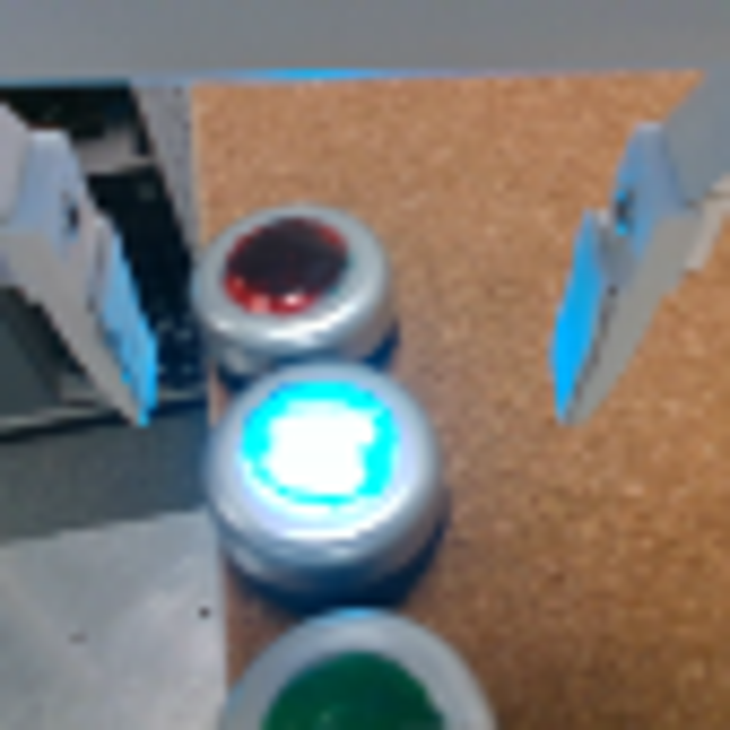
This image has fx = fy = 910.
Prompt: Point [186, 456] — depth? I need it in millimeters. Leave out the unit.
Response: 1962

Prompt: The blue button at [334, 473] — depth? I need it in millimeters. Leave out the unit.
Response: 245

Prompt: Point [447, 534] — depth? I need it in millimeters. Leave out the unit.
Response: 280

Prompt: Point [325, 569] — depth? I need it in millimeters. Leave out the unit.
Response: 243

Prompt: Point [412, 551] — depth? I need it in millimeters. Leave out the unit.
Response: 253

